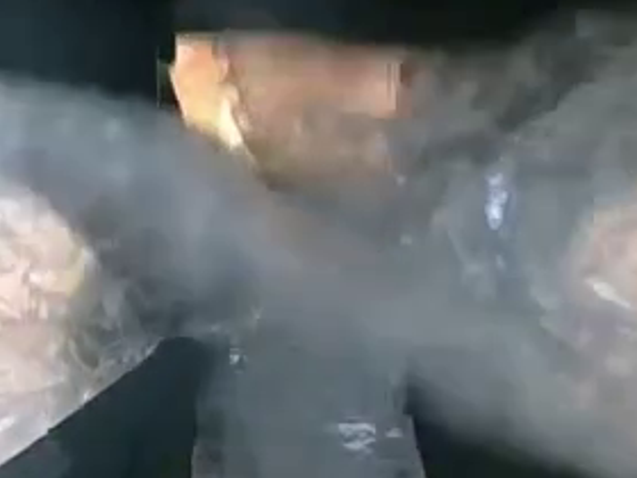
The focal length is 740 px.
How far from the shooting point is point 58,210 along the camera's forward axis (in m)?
0.108

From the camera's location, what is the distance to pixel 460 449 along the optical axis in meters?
0.091

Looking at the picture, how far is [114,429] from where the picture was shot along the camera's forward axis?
0.237ft

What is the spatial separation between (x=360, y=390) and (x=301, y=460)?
13 millimetres

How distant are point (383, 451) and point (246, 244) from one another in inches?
1.40

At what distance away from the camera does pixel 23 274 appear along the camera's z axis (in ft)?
0.351

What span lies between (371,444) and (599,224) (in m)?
0.046

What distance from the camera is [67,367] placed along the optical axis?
0.348 feet

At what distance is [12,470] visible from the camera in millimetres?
63

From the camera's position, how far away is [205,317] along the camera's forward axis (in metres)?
0.108

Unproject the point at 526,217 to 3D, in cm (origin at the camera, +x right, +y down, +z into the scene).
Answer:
(3.0, -0.3, 11.1)

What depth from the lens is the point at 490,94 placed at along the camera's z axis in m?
0.112

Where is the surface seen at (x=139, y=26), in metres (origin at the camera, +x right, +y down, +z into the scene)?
(-0.020, -0.024, 0.080)

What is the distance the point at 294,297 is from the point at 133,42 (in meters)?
0.045

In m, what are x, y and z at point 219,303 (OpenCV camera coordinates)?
(-0.015, 0.010, 0.109)

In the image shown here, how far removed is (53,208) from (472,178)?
0.062 meters

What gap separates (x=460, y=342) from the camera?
0.110 m
